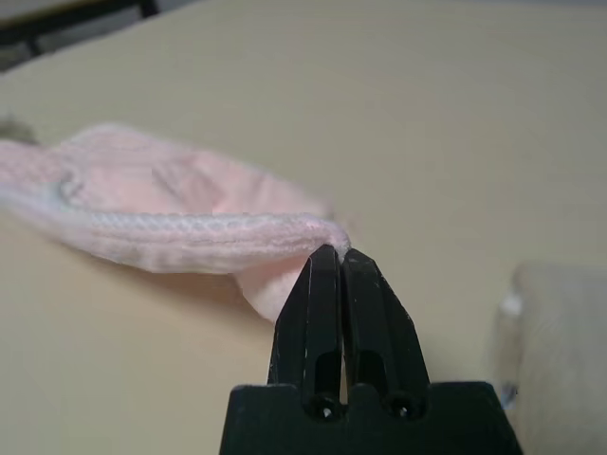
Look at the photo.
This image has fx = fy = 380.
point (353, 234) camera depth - 311 millimetres.
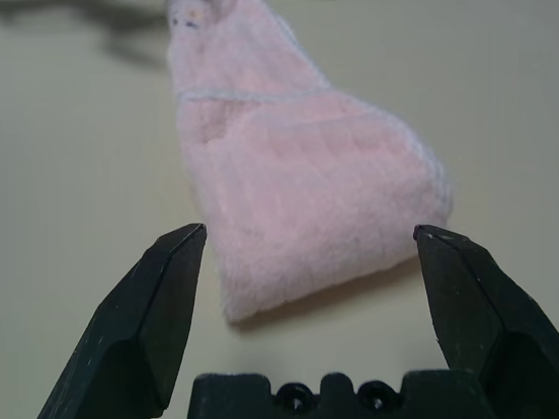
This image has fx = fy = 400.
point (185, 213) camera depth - 219 millimetres.
